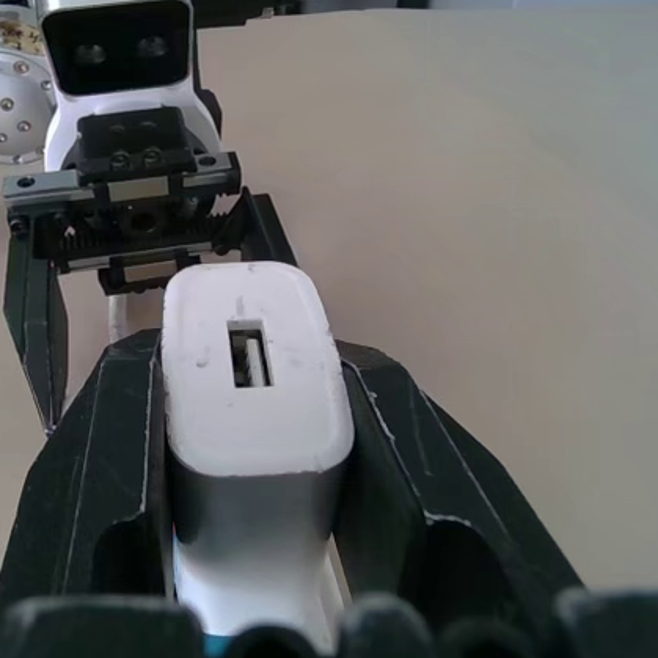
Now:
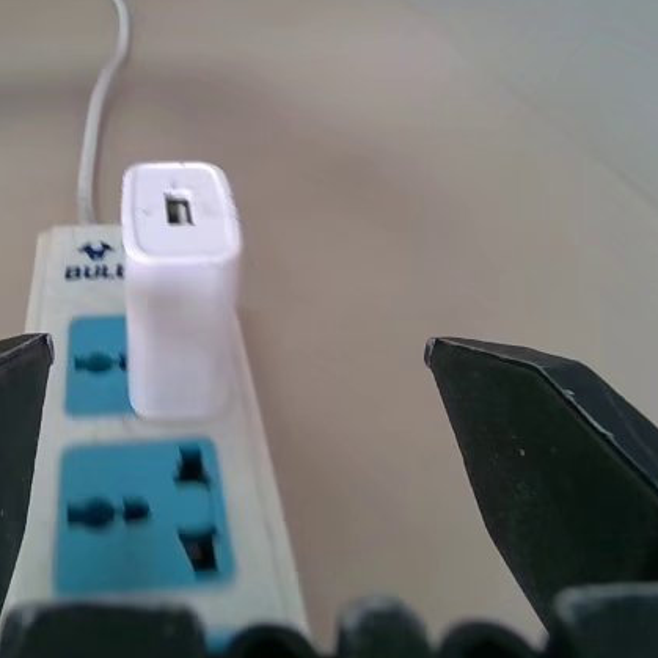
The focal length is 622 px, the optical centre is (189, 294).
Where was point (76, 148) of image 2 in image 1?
hidden
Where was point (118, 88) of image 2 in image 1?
hidden
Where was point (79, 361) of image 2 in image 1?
hidden
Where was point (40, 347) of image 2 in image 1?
on the gripper
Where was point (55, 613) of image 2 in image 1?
on the gripper
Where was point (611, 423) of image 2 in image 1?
on the gripper
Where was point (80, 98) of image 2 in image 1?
hidden
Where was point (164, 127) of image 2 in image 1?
hidden
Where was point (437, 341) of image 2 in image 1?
on the gripper
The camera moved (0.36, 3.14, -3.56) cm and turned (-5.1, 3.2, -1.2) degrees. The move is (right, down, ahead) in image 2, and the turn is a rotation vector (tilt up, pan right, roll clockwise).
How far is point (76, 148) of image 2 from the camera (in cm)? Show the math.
In image 1: hidden, so can't triangulate
Depth by eye ≈ 32.6 cm
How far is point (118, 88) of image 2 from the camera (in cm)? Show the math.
In image 1: hidden, so can't triangulate
Depth by eye ≈ 38.7 cm
